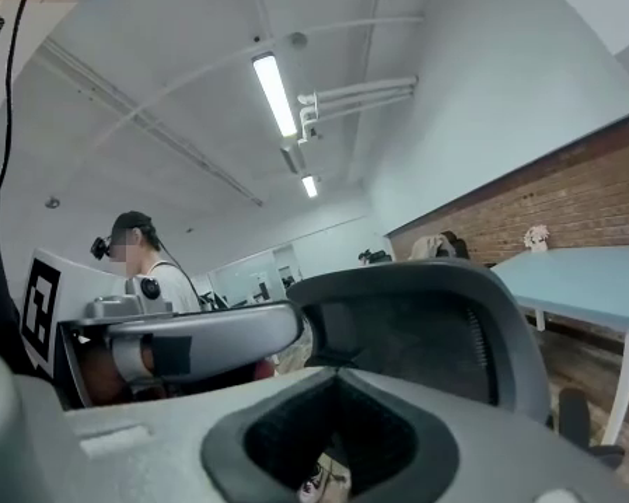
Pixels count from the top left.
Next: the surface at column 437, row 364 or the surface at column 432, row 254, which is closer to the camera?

The surface at column 437, row 364, by the look of it.

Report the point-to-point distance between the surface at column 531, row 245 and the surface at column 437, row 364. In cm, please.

About 189.6 centimeters apart.

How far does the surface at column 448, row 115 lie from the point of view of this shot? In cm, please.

It's 166.4 centimeters away.

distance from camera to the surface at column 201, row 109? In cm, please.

The surface at column 201, row 109 sits about 231.4 centimeters away.

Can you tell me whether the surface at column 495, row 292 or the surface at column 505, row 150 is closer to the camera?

It looks like the surface at column 495, row 292 is nearer.

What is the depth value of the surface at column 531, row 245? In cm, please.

About 118.2 centimeters.

